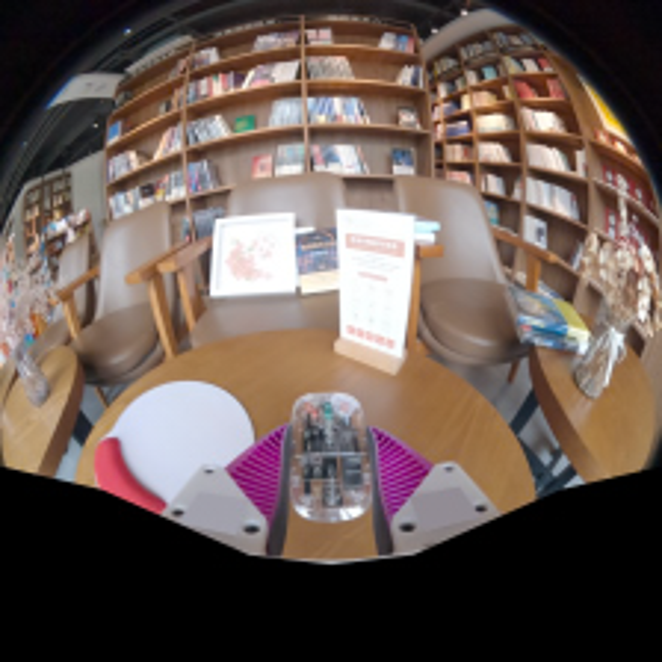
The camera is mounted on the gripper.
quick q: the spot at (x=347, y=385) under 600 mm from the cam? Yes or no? yes
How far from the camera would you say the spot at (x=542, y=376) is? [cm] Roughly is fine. 34 cm
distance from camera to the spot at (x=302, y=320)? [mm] 699 mm
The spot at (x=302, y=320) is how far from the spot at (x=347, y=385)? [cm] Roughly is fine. 38 cm
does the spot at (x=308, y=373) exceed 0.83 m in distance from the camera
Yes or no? no
